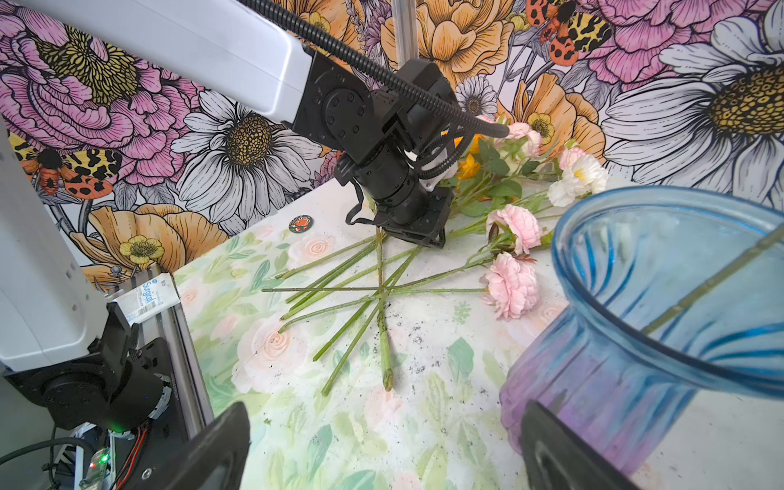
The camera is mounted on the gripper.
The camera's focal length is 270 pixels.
**Question:** If someone wants to set a spoon beside the vase at (641, 242) on the side opposite the gripper, which side, left or right, in the camera's view should they use?
**Answer:** right

**Question:** Which edge should a side-to-side scan start from, left or right, if the smooth stem at (330, 381) is meant to come ahead of the vase at (641, 242)?
**Answer:** left

**Question:** If the robot must leave behind whichever item appears nearer the bottom of the photo, which of the smooth stem at (330, 381) or the vase at (641, 242) does it take?
**Answer:** the vase

**Question:** Ranked by vertical place in the image, with rank 1 nearest the top edge, which of the vase at (641, 242) or the smooth stem at (330, 381) has the higher-numbered rank?
**Answer:** the smooth stem

**Question:** Turning the photo 90 degrees so its left edge becomes the bottom, would the smooth stem at (330, 381) be below or above the gripper?
**Answer:** below

